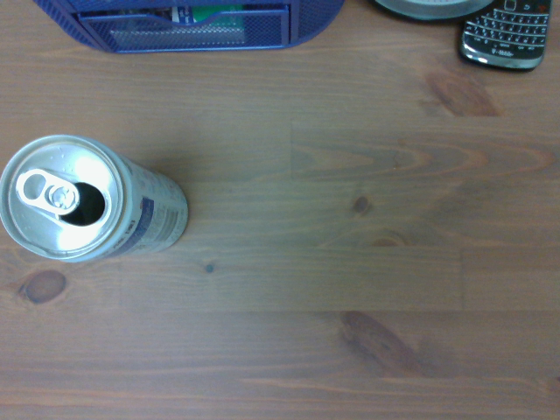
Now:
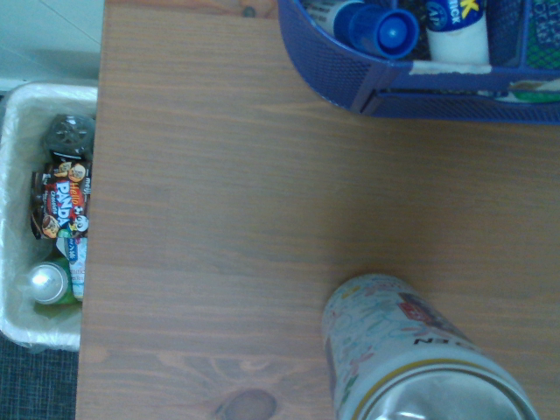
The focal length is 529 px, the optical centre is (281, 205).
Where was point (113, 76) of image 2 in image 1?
out of view
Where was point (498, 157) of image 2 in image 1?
[215, 77]
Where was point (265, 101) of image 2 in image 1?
[40, 49]
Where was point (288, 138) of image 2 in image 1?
[59, 75]
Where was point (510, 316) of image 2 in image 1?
[237, 193]
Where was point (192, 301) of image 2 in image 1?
out of view
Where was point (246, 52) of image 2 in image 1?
[23, 15]
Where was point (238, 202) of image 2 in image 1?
[25, 127]
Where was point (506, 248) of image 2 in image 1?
[228, 143]
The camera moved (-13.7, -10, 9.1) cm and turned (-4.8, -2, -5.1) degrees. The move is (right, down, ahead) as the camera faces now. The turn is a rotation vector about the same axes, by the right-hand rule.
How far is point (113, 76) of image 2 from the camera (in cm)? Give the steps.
Same point in image 1: out of view, so can't triangulate
Estimated depth ≈ 28.4 cm
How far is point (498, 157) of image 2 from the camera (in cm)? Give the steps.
Same point in image 1: (215, 77)
Lens distortion: small
Corrected for the turn = (215, 77) rotated by (4.8, 2, 5.1) degrees = (246, 25)
Disparity in x = 246 − 498 = -252 px
Pixels from centre = 246 − 281 = -35 px
Depth = (focal length × move right − pixels from centre × move ahead) / disparity = (529 × (-13.7) − (-35) × 9.1) / (-252) = (-7247.3 − (-318.5)) / (-252) = -6928.8 / (-252) = 27.5 cm
